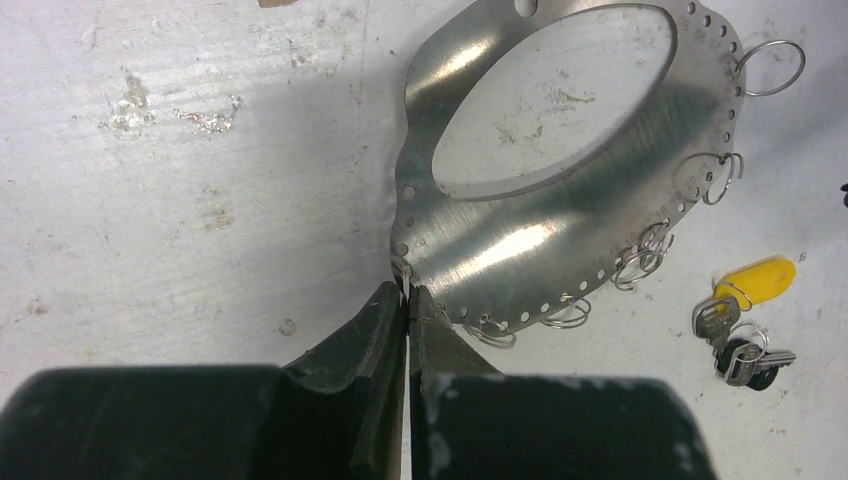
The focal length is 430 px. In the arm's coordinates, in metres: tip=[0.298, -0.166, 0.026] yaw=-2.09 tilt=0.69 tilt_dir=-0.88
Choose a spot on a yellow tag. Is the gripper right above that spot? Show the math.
Yellow tag: pixel (758, 282)
Spot straight below the gripper: (396, 279)
Offset right in the picture ≈ 0.188 m
Offset up in the picture ≈ -0.017 m
Picture right, in the arm's axes = (cos(yaw), sin(yaw)) = (cos(-2.09), sin(-2.09)) = (-0.496, -0.868)
Picture up, in the arm's axes = (-sin(yaw), cos(yaw)) = (0.868, -0.496)
Move = offset right · picture right + offset up · picture up = 0.188 · (-0.496, -0.868) + (-0.017) · (0.868, -0.496) = (-0.108, -0.155) m
New position = tip + move = (0.298, -0.166) + (-0.108, -0.155) = (0.190, -0.321) m
Length of the move = √((-0.108)² + (-0.155)²) = 0.189 m
Lined up (within 0.02 m)? 0.189 ≥ 0.02, so no
